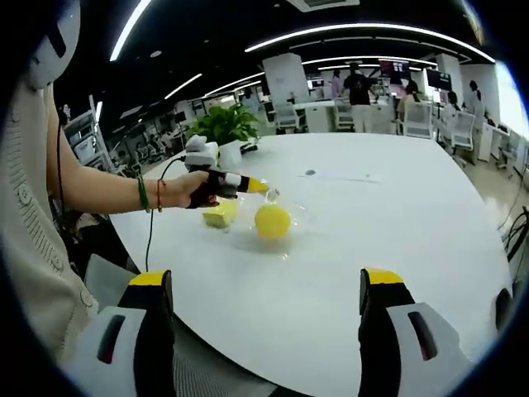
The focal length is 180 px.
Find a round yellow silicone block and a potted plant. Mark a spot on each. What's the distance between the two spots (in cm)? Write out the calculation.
Round yellow silicone block: at (273, 219), depth ~ 37.1 cm
Potted plant: at (228, 126), depth ~ 76.4 cm
Gap in the image plane ~ 42.2 cm
Depth gap = 76.4 - 37.1 = 39.3 cm
Distance = sqrt(gap in the image plane**2 + depth gap**2) = sqrt(42.2**2 + 39.3**2) = 57.7 cm
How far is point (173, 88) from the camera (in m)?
4.160
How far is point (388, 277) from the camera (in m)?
0.075
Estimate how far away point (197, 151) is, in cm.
33.8
